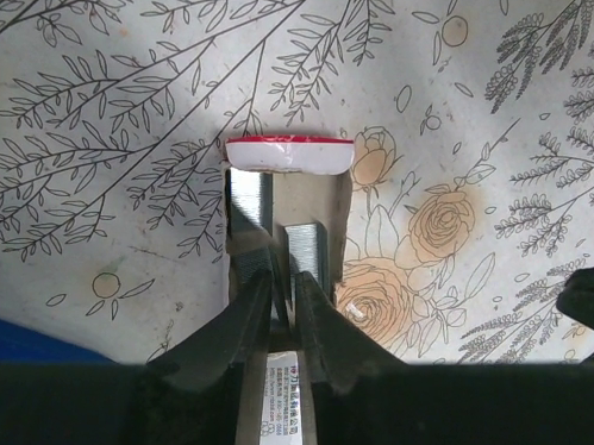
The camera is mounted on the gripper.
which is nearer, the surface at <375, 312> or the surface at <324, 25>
the surface at <324, 25>
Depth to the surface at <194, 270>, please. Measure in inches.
6 inches
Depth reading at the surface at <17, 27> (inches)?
4 inches
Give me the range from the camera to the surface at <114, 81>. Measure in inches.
5 inches
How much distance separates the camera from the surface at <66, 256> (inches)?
5 inches
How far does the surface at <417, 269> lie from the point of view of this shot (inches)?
7 inches
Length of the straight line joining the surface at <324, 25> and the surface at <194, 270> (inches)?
3 inches
